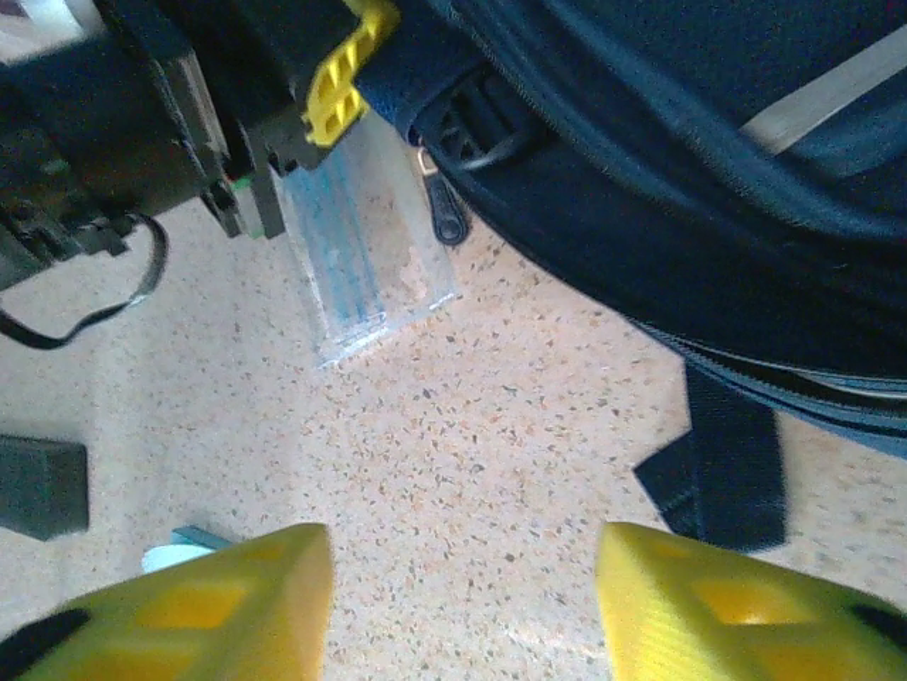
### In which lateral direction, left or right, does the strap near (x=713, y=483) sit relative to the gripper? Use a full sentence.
To grasp the strap near (x=713, y=483), the jaws have to slide right.

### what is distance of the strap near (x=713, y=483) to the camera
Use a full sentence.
The distance between the lens and the strap near (x=713, y=483) is 6.8in.

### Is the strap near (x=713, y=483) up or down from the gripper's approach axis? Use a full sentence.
In the gripper's own frame, the vertical direction toward the strap near (x=713, y=483) is down.

